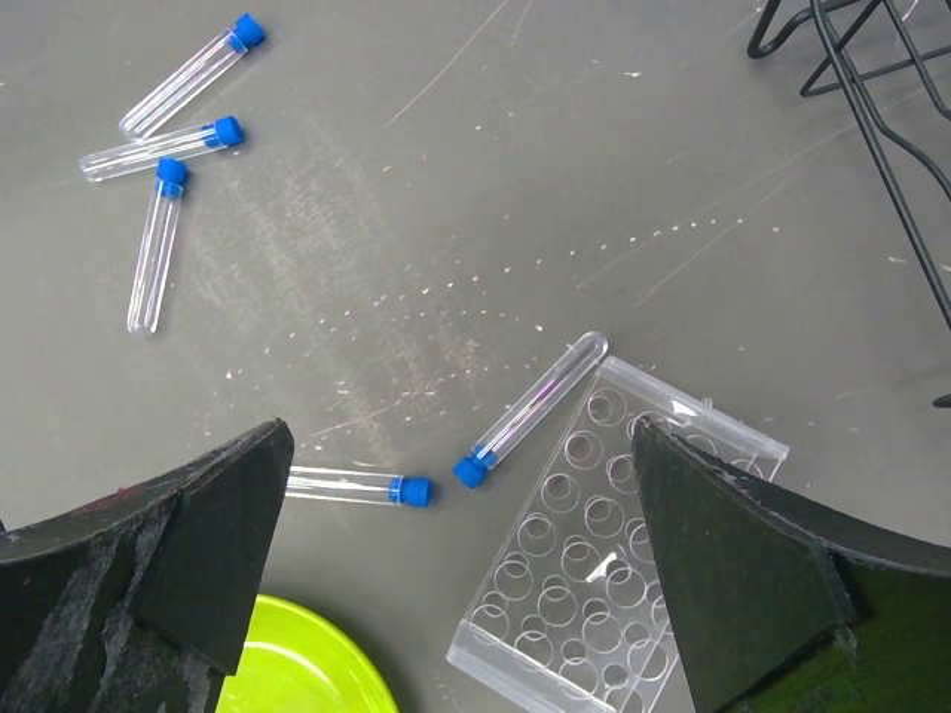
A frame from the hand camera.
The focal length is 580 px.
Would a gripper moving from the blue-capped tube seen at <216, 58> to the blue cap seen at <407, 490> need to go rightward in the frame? yes
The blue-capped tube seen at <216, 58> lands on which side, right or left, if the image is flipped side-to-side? right
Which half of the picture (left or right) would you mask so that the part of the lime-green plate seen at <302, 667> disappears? left
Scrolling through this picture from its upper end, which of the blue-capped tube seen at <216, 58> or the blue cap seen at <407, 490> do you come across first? the blue-capped tube
